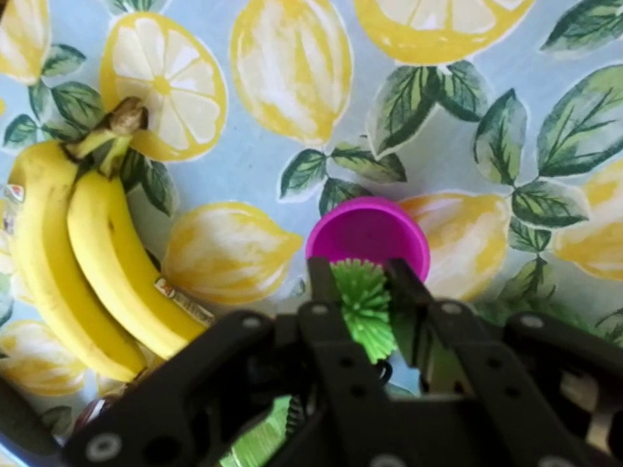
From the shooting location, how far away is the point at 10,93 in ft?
0.90

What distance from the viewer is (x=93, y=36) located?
0.840ft

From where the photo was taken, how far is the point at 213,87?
0.26 metres

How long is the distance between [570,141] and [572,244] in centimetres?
5.2

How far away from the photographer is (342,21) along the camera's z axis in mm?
236

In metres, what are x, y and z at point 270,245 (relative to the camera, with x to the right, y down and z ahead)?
(-0.025, 0.007, 0.281)

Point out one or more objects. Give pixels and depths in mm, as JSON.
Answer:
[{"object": "small green spiky ball", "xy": [365, 306], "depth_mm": 163}, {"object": "magenta-purple cup", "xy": [367, 226], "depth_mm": 255}]

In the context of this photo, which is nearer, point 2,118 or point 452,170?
point 452,170

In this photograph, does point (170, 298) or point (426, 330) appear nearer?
point (426, 330)

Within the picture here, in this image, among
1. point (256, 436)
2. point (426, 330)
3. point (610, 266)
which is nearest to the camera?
point (426, 330)

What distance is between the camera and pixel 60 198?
10.23 inches

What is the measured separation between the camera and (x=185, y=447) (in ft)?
0.27

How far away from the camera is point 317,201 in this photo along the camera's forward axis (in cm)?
26.8

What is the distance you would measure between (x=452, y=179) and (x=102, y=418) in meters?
0.21

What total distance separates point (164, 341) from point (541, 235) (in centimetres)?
21.5

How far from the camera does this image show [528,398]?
90 mm

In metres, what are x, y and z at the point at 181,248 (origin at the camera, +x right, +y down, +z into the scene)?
(-0.081, 0.010, 0.292)

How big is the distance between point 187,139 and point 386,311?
161mm
